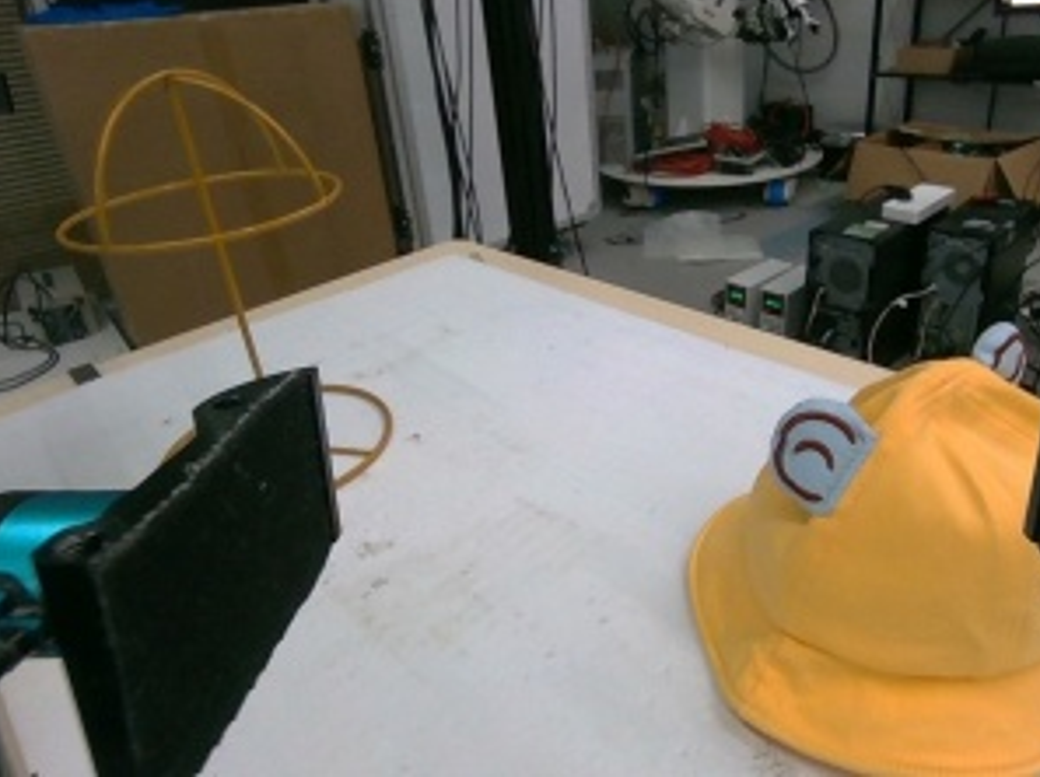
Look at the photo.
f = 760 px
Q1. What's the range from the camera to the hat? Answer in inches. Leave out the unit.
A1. 11.5

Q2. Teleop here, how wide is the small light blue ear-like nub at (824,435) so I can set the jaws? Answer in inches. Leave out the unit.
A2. 1.3

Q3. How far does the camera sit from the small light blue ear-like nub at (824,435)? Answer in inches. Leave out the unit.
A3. 11.9

